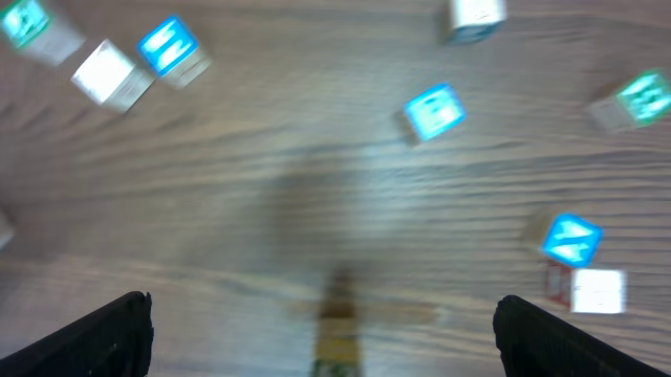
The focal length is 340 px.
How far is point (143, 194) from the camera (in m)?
0.266
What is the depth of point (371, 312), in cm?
26.2
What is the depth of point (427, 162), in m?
0.260
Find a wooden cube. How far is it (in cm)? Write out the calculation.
Position in the image: (630, 109)
Edge pixels: (621, 85), (645, 126)
Size in pixels = sqrt((645 - 621)**2 + (126 - 85)**2) = 48 px
Physical size ~ 3.2 cm
Distance from the camera = focal length * physical size / size in pixels = 340 * 3.2 / 48 = 22.7 cm
